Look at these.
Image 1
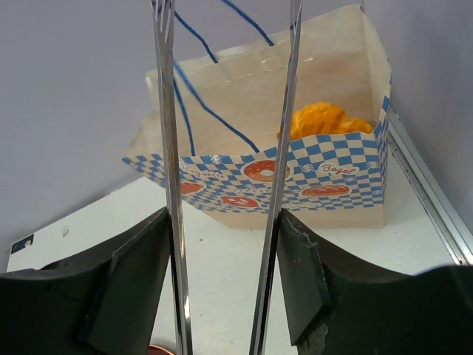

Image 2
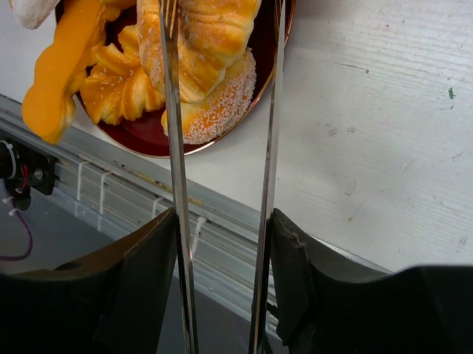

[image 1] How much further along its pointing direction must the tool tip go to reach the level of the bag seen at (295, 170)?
Around 11 centimetres.
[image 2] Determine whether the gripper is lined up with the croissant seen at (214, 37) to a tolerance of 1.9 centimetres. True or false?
False.
